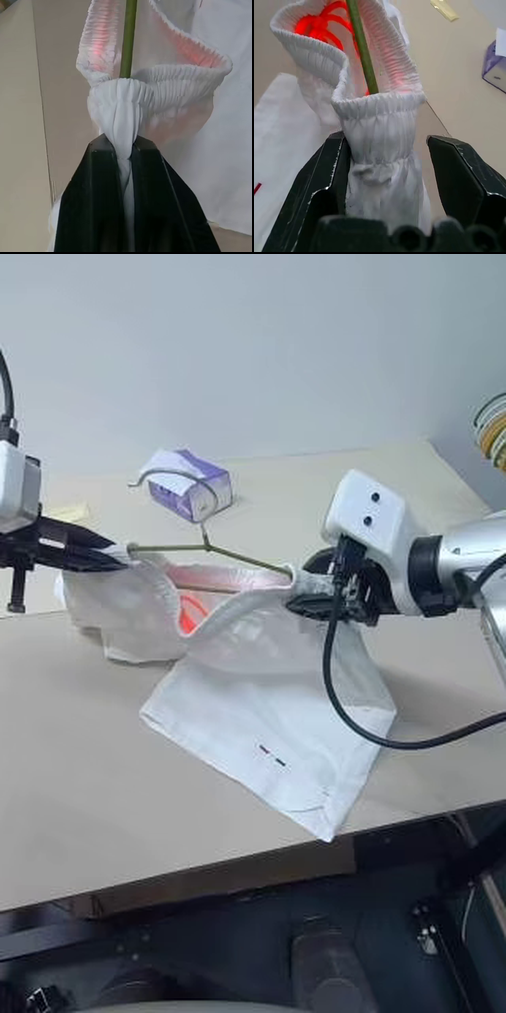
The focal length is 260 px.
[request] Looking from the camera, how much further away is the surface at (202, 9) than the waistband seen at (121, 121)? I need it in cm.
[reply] by 26.3 cm
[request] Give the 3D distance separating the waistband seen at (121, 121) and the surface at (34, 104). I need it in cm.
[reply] approx 35.6 cm
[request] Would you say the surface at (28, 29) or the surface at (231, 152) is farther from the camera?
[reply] The surface at (28, 29), by depth.
